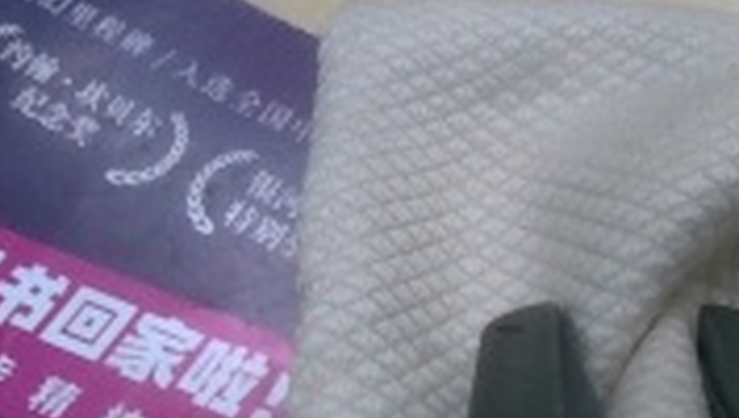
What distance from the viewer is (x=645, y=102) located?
10.9cm

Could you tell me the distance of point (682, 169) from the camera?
0.092 metres

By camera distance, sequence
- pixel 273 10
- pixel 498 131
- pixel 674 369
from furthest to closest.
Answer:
pixel 273 10, pixel 498 131, pixel 674 369

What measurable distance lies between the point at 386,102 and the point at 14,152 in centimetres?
5.9

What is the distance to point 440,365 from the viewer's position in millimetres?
96

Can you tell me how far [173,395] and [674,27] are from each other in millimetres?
81

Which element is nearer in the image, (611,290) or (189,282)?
(611,290)

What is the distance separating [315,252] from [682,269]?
44mm

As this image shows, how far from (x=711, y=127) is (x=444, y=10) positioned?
4.6 centimetres

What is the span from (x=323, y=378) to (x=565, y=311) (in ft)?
0.086

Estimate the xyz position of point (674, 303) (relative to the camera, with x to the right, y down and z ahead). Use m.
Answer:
(0.032, 0.010, 0.092)

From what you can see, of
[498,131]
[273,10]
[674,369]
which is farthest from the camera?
[273,10]

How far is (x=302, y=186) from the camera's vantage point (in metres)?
0.131

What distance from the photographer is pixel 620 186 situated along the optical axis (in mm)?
96

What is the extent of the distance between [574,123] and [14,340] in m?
0.079

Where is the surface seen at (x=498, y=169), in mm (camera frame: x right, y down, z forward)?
(16, -5, 112)

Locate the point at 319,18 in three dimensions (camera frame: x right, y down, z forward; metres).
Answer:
(-0.007, -0.031, 0.162)

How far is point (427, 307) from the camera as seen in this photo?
100mm

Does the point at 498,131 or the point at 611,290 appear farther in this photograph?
the point at 498,131

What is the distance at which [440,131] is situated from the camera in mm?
118

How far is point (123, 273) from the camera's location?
133 mm

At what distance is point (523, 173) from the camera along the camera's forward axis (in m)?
0.110

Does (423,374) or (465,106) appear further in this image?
(465,106)
